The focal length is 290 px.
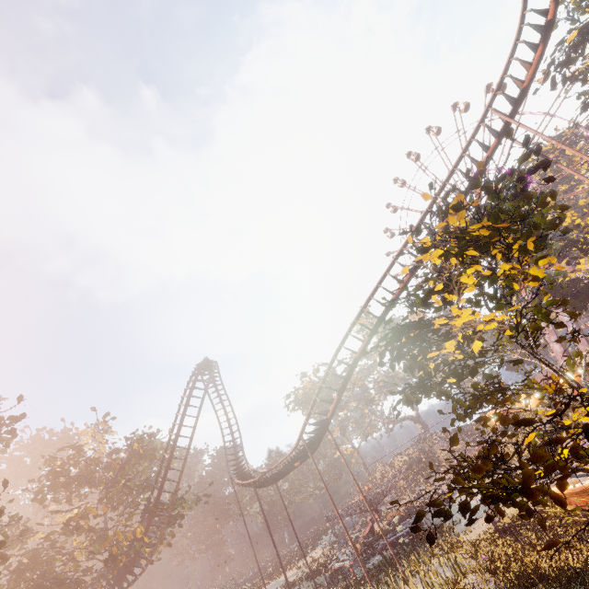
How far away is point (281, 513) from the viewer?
63.3 m

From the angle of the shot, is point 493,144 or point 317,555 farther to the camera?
point 317,555

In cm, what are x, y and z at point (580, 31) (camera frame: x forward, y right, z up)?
(2711, 2630, 2419)

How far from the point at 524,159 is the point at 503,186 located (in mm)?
980

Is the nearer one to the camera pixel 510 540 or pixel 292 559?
pixel 510 540

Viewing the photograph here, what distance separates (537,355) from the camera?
469 cm

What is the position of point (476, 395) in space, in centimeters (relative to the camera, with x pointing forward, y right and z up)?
(603, 372, -206)

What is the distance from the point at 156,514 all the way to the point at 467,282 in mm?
31878

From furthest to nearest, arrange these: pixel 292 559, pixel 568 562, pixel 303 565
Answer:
pixel 292 559 > pixel 303 565 > pixel 568 562

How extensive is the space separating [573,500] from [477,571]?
5.50 m

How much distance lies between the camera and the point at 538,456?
141 inches

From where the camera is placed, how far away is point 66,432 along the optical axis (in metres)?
64.1

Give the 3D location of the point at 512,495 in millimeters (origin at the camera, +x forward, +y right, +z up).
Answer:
(3744, 2767, -2557)

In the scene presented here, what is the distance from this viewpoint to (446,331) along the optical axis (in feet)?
15.6

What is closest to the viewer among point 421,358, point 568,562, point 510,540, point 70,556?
point 421,358

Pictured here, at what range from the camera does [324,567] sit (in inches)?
1129

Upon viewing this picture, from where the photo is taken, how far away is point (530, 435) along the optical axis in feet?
11.9

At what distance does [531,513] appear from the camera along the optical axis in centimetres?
405

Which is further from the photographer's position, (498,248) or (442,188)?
(442,188)

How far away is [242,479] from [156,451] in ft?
32.2

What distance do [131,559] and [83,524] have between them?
200 inches

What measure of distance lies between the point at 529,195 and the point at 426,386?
3.65 m

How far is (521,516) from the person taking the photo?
4.64m
